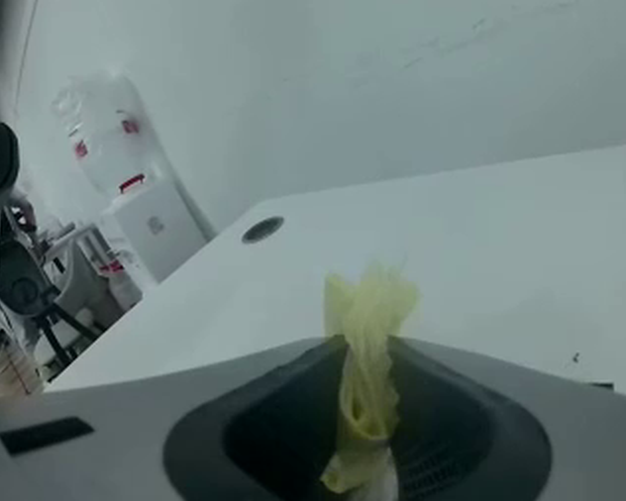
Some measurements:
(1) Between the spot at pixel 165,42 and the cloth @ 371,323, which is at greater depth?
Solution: spot at pixel 165,42
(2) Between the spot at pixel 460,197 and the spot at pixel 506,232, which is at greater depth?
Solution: spot at pixel 460,197
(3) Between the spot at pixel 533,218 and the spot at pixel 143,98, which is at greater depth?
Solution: spot at pixel 143,98
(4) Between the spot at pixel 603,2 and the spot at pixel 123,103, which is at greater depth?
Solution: spot at pixel 123,103
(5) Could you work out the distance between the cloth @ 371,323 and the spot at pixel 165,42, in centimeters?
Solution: 106.2
